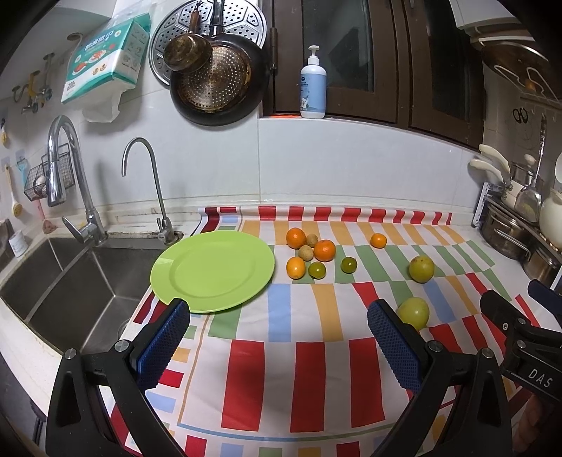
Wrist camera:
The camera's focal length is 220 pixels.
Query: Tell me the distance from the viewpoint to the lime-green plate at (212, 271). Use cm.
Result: 36.7 centimetres from the camera.
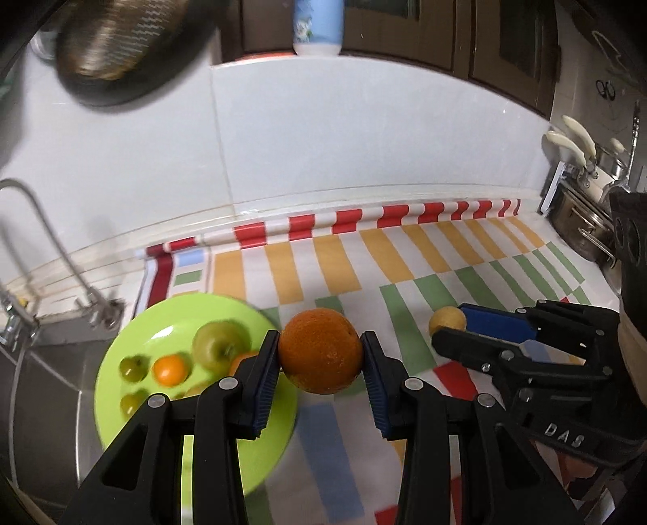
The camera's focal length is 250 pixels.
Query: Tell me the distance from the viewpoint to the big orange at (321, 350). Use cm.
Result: 9.6 centimetres from the camera.
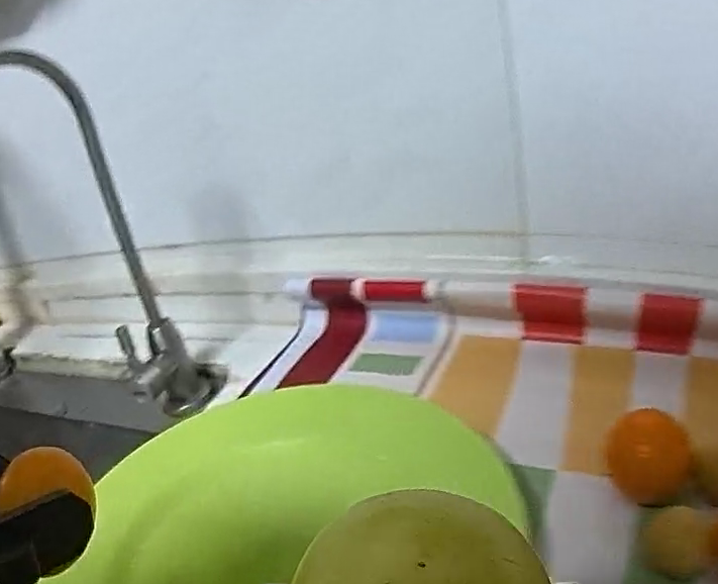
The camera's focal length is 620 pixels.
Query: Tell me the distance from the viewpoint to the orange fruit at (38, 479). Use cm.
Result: 15.8 centimetres from the camera.
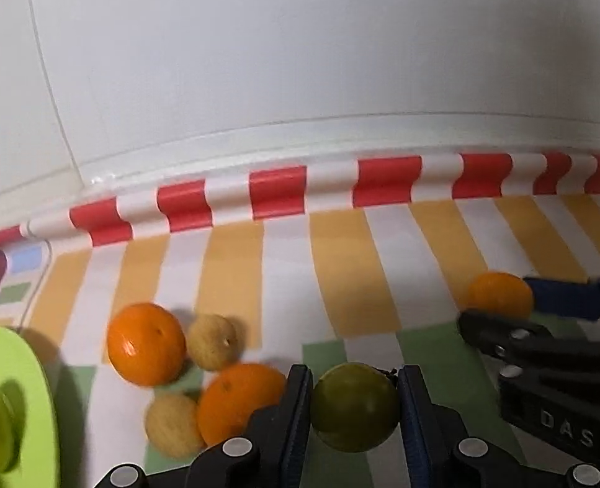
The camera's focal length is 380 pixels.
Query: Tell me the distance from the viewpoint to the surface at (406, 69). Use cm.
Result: 23.3 centimetres from the camera.
